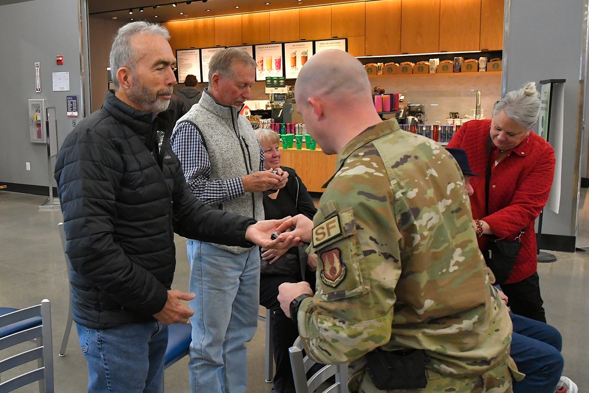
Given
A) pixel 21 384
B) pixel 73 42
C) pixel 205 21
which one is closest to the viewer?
pixel 21 384

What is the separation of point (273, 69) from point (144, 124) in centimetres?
936

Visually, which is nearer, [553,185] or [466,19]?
[553,185]

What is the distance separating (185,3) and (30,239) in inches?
243

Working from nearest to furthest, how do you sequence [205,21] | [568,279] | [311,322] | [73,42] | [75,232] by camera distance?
[311,322]
[75,232]
[568,279]
[73,42]
[205,21]

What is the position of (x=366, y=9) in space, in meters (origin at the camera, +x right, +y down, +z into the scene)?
(1.33, -3.42, 9.55)

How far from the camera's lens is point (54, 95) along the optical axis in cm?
855

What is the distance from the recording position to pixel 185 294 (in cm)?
182

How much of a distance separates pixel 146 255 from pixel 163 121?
466 mm

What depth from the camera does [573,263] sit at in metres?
5.31

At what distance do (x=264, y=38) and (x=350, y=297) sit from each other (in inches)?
405

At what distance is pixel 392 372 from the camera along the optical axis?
127 centimetres

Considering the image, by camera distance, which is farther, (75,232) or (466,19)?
(466,19)

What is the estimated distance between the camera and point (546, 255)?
5.54 meters

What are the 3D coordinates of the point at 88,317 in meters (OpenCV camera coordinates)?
(-0.67, 0.39, 1.69)

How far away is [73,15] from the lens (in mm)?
8240

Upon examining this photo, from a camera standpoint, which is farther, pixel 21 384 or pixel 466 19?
pixel 466 19

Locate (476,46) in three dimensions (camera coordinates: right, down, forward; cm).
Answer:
(306, -252, 877)

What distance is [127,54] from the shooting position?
1.67 m

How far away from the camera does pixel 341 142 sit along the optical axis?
1.32m

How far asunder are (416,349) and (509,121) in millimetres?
1646

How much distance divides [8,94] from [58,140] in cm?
153

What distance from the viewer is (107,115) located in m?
1.68
